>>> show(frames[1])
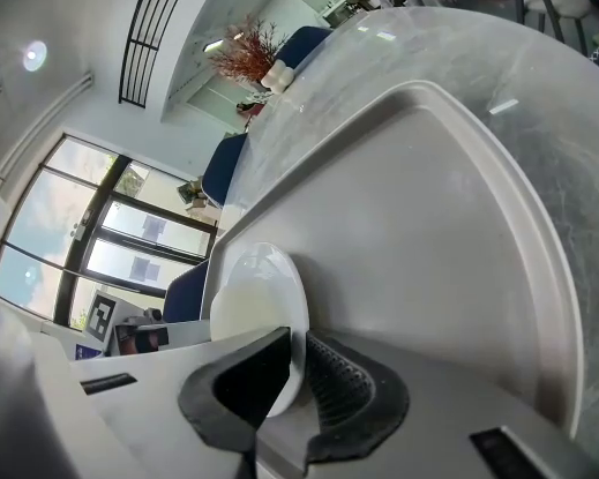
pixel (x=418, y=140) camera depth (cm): 9.3
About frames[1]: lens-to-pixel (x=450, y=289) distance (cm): 6.4
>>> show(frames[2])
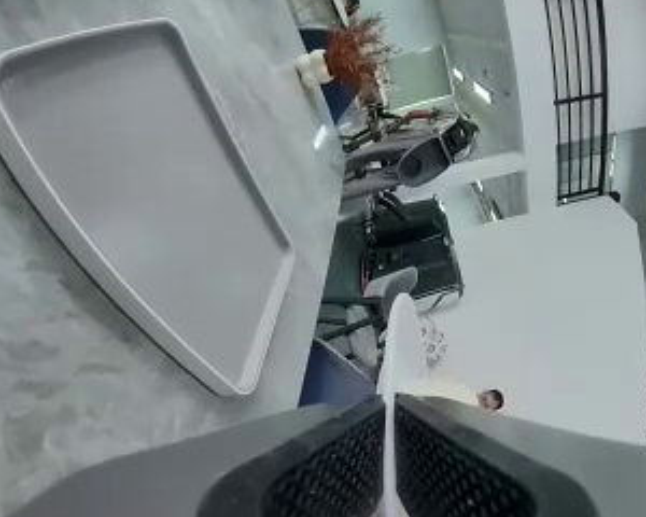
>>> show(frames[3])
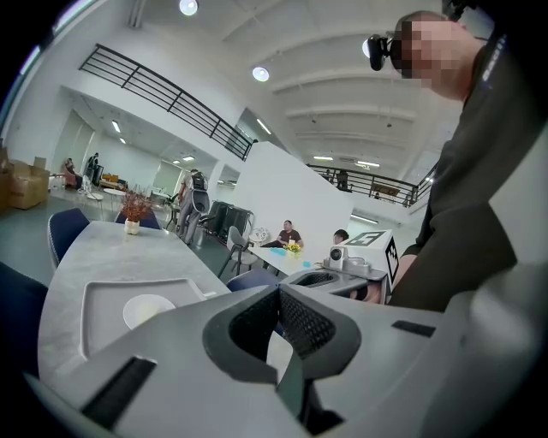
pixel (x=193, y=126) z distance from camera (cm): 291.5
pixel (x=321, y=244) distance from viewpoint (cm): 280.2
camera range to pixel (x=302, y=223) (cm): 308.1
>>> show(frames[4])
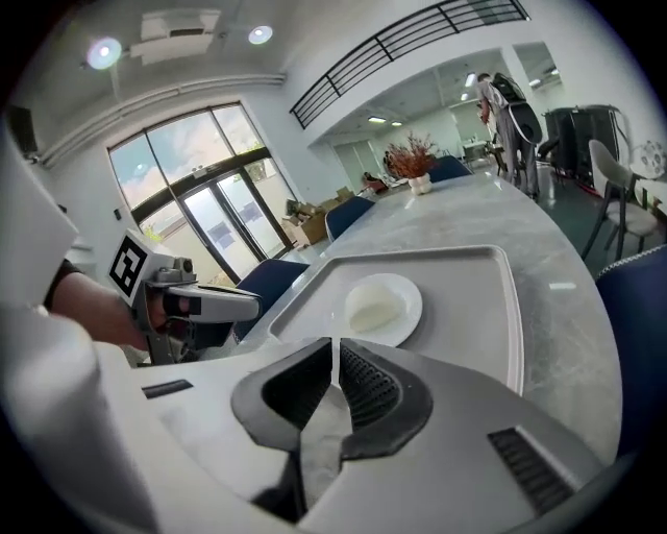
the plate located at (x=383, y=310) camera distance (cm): 23.9
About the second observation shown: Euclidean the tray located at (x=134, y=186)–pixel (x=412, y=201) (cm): 417.5
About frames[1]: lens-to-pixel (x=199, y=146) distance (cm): 364.2
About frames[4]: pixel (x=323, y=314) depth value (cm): 29.9
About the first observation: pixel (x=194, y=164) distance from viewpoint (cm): 347.2
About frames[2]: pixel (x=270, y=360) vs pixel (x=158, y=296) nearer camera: pixel (x=158, y=296)
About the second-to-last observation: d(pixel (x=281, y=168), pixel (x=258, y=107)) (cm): 310.2
